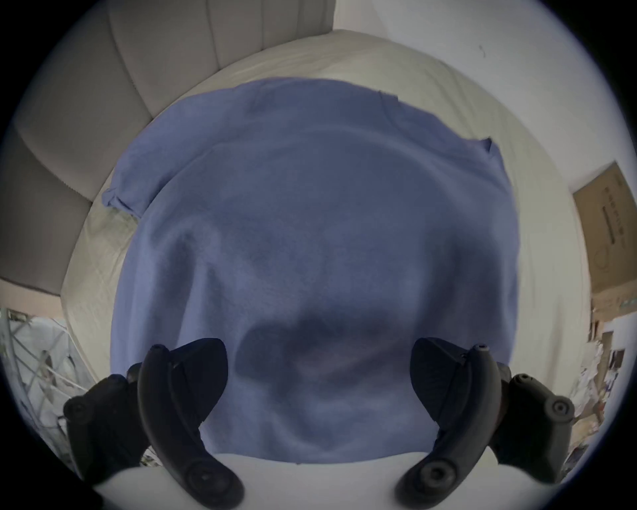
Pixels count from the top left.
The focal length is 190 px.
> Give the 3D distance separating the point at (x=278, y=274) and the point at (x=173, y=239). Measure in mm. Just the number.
88
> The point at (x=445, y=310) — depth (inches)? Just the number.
4.3
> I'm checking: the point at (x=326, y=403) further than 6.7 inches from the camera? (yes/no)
no
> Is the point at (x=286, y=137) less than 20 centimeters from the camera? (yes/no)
yes
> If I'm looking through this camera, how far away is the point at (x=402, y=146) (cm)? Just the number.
14.7
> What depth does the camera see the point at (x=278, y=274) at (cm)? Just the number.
11.2
